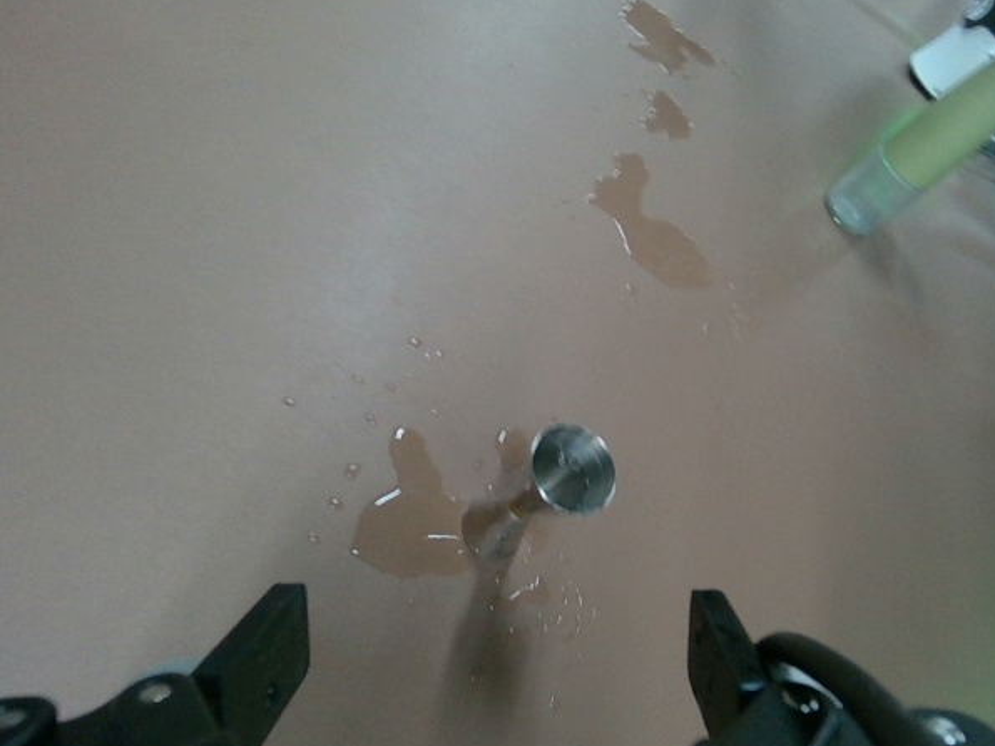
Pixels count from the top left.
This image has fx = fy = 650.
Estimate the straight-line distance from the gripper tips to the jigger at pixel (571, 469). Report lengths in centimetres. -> 17.2 cm.
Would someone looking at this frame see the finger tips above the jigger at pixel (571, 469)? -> No.
